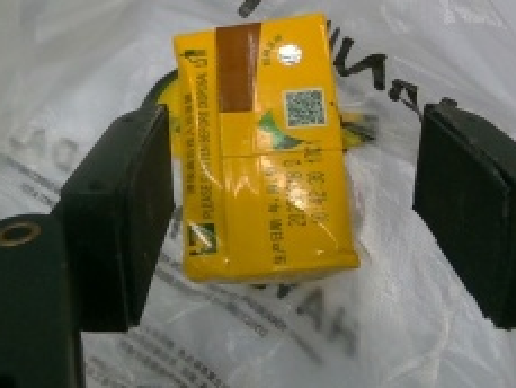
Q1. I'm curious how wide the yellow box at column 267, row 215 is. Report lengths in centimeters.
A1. That'd be about 3.7 centimeters.

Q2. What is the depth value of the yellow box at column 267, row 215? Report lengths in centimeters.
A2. Roughly 11.1 centimeters.

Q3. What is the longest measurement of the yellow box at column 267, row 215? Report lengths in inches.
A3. I make the yellow box at column 267, row 215 about 2.5 inches.

